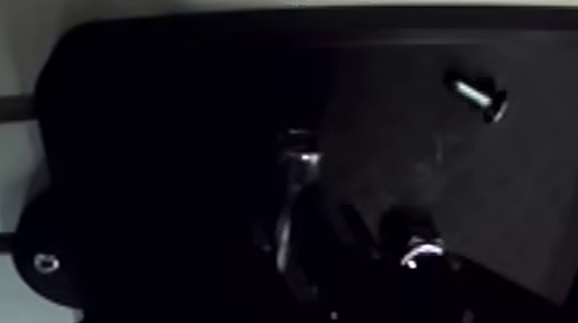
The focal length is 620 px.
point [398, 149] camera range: 188 mm
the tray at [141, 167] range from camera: 178 mm
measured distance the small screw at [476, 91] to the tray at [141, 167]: 101 mm
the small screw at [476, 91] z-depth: 173 mm
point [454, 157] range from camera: 192 mm
